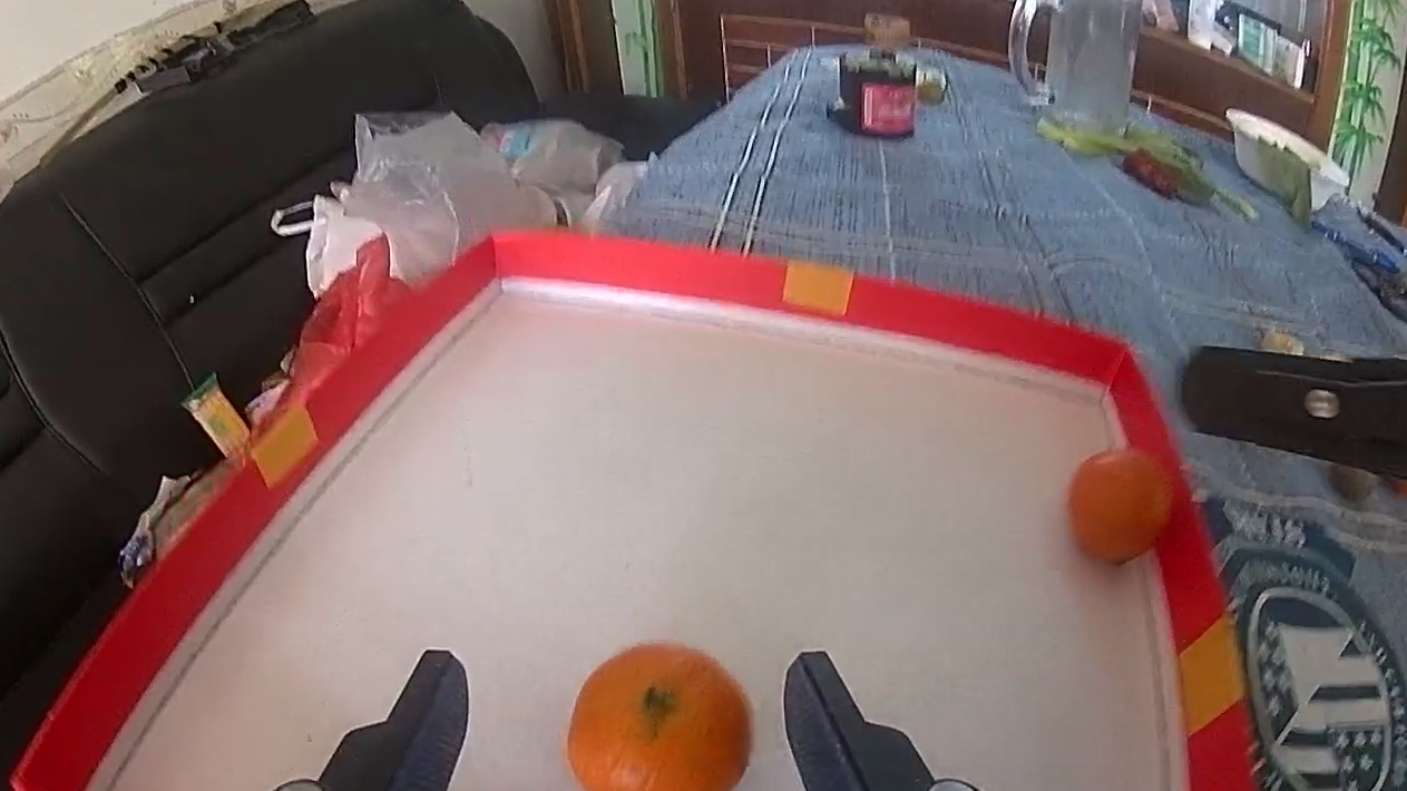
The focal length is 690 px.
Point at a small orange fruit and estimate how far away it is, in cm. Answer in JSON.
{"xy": [661, 720], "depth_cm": 11.2}
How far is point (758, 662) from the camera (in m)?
0.154
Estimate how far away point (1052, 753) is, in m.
0.129
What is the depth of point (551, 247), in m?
0.263
